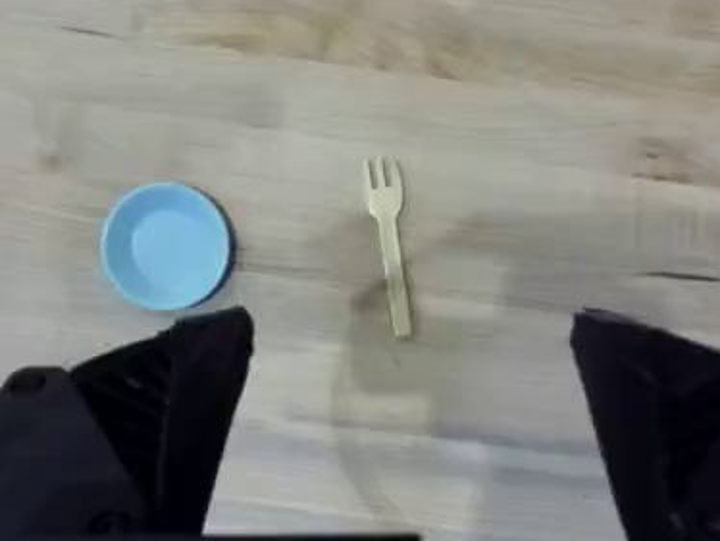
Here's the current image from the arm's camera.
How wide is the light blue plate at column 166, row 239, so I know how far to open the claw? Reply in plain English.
I'd estimate 7.9 cm.
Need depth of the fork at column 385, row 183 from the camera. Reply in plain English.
Looks like 44.0 cm.
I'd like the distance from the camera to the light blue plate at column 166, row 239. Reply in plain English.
It's roughly 43.7 cm from the lens.
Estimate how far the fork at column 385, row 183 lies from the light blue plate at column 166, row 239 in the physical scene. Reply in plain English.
About 14.1 cm apart.
